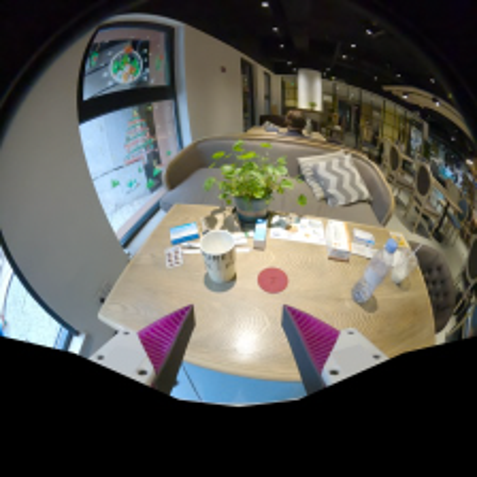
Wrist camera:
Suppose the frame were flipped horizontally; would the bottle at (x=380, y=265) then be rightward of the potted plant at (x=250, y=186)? no
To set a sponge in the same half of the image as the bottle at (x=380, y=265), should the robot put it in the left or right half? right
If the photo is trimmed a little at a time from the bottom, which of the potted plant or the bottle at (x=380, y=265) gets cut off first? the bottle
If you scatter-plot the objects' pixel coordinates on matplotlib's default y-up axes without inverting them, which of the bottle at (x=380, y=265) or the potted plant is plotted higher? the bottle
